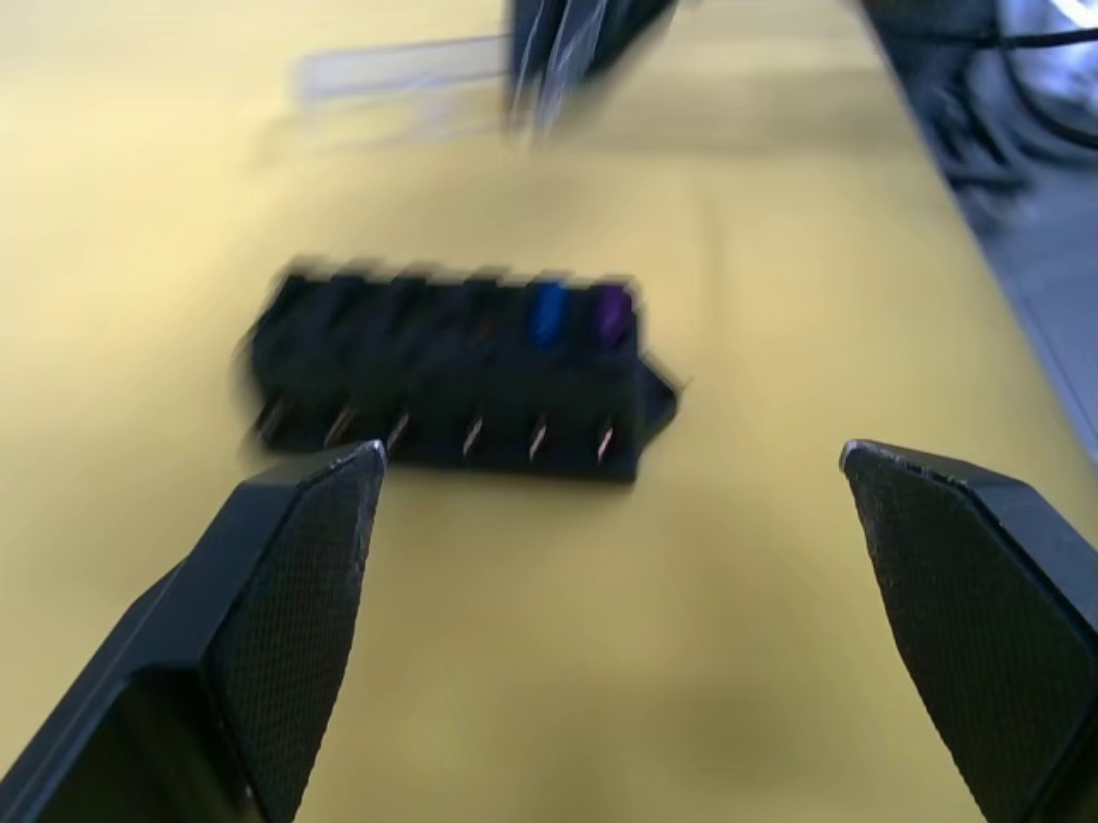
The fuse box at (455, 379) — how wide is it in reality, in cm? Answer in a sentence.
The span of the fuse box at (455, 379) from edge to edge is 4.6 cm.
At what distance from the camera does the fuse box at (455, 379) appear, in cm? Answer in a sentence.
Measured from the camera, the fuse box at (455, 379) is 14.7 cm away.
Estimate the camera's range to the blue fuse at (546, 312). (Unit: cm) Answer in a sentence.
The camera sees the blue fuse at (546, 312) at a depth of 15.3 cm.
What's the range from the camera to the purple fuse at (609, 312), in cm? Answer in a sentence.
The estimated depth of the purple fuse at (609, 312) from the camera is 15.1 cm.
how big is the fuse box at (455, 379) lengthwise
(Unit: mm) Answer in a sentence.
Lengthwise, the fuse box at (455, 379) comes in at around 102 mm.
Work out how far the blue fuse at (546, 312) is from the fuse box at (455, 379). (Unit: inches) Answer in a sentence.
The estimated distance from the fuse box at (455, 379) to the blue fuse at (546, 312) is 1.0 in.
